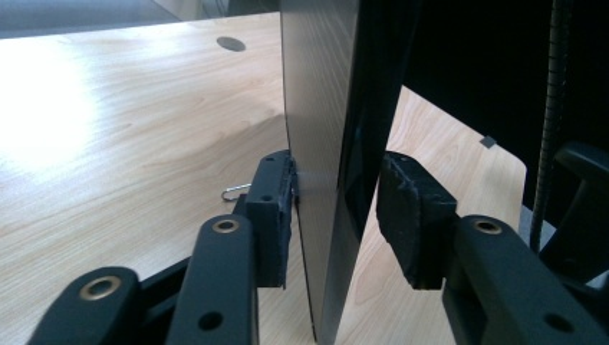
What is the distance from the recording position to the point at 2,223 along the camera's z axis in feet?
0.72

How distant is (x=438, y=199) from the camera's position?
0.08 meters

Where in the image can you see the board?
[316, 108]

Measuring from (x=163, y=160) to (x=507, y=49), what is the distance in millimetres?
923

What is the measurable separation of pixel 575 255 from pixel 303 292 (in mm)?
362

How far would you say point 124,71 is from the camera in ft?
1.24

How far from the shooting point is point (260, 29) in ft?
1.96

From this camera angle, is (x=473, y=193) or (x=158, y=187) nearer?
(x=158, y=187)

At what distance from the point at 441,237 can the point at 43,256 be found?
0.840 ft

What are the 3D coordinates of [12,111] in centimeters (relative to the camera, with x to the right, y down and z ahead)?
(-27.0, -5.7, 28.7)

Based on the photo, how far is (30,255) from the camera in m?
0.21

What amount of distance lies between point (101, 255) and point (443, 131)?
52.3 cm

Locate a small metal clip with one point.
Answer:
[233, 191]

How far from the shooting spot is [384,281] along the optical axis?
29.0 cm

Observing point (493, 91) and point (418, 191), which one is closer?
point (418, 191)

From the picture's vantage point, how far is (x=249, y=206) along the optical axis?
0.08 meters

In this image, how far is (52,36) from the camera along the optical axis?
37.2cm

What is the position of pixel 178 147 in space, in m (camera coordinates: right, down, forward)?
(-0.130, -0.026, 0.322)
